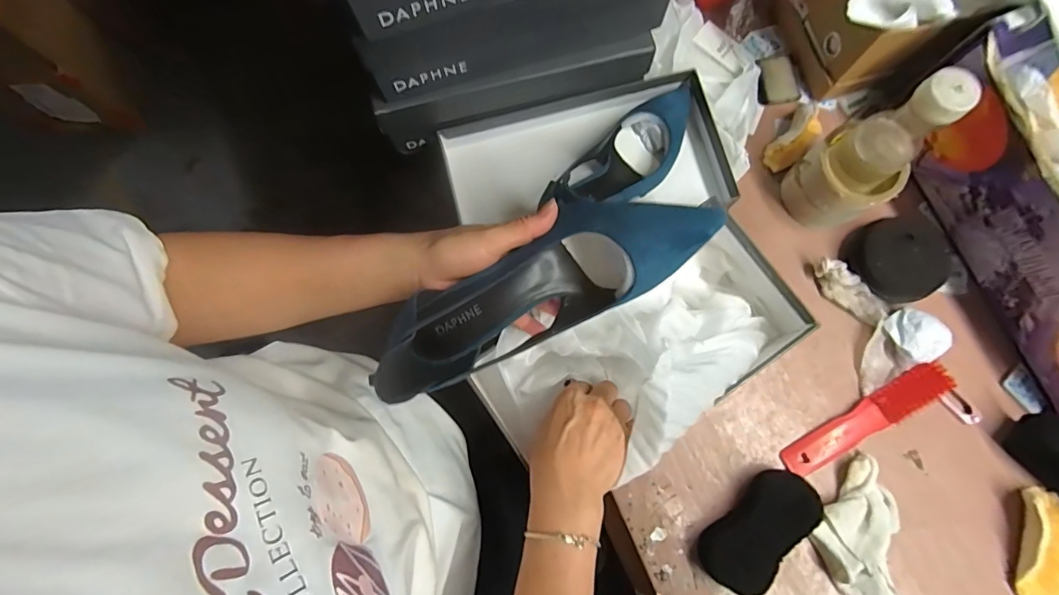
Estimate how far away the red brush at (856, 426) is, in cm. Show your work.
Edge pixels: (784, 466), (946, 371)
True size across the line of sight ~ 19.8 cm
Apparent size = sqrt((946 - 784)**2 + (466 - 371)**2) = 188 px
Focal length ~ 490 px
Distance from the camera = focal length * true size / apparent size = 490 * 19.8 / 188 = 51.6 cm
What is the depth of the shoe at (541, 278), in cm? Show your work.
Edge pixels: (370, 377), (723, 210)
True size across the line of sight ~ 28.7 cm
Apparent size = sqrt((723 - 370)**2 + (377 - 210)**2) = 391 px
Distance from the camera = focal length * true size / apparent size = 490 * 28.7 / 391 = 36.0 cm
